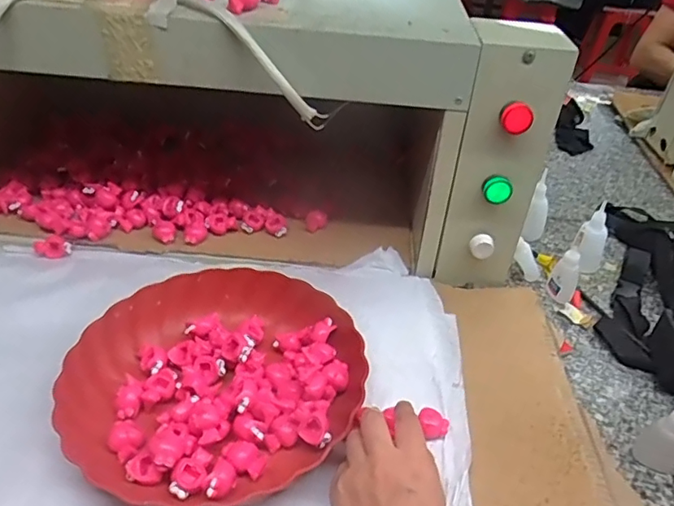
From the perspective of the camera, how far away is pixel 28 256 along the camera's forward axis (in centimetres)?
61.3

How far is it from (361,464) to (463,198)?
305 mm

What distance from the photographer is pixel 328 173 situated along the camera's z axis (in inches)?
31.51

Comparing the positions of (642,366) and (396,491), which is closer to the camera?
(396,491)

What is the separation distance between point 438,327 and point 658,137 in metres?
0.664

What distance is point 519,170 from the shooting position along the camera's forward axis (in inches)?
21.77

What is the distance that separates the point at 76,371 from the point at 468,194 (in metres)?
0.406

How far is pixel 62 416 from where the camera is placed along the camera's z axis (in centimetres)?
41.8

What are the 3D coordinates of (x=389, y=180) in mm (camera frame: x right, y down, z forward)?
(78, -106, 775)

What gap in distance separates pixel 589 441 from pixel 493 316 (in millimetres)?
157

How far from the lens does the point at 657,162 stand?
916mm

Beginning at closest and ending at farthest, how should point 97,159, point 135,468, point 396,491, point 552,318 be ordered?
point 396,491, point 135,468, point 552,318, point 97,159

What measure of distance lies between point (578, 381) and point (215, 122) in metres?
0.588

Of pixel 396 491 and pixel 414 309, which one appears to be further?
pixel 414 309

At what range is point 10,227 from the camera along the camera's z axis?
650 mm

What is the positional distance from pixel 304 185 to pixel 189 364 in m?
0.406

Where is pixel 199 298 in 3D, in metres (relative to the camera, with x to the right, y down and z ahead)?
(-0.139, 0.047, 0.548)

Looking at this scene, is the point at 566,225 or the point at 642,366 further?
the point at 566,225

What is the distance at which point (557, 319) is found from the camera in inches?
23.53

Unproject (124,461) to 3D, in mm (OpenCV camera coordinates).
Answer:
(-165, 163, 419)

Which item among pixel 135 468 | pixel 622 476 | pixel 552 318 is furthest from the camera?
pixel 552 318

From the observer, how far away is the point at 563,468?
44.2cm

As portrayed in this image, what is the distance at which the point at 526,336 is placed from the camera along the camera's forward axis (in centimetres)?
55.9
